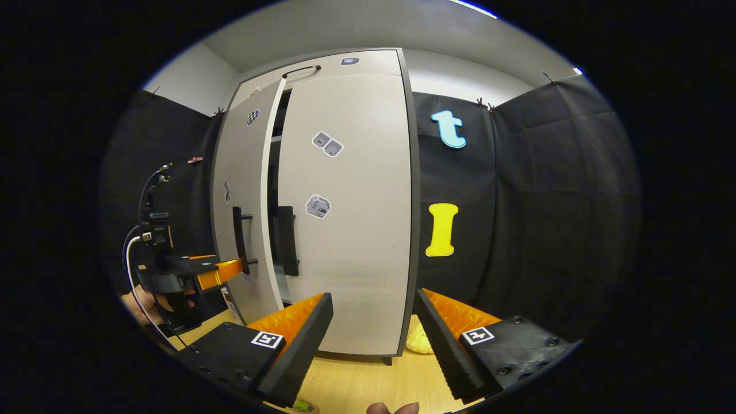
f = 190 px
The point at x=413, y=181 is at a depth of 324 millimeters.
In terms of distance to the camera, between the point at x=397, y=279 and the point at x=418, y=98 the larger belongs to the point at x=418, y=98.
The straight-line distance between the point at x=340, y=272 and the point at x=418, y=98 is 1200 millimeters.
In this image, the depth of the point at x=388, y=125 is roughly 320 millimeters.
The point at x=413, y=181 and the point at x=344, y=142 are 152 millimeters apart.
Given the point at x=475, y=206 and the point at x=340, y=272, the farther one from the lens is the point at x=475, y=206.
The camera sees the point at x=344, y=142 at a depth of 324 millimeters.
